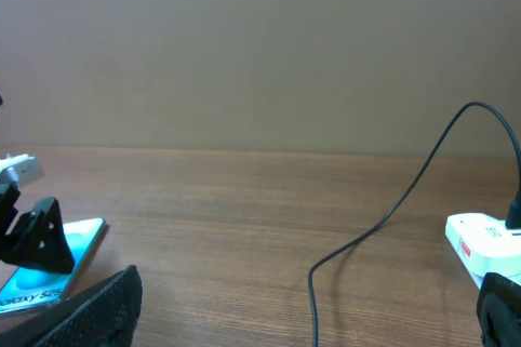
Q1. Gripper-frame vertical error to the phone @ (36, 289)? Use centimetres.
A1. down: 19.2

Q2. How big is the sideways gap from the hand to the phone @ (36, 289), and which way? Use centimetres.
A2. left: 27.7

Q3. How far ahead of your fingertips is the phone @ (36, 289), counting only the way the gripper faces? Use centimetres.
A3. 18.9

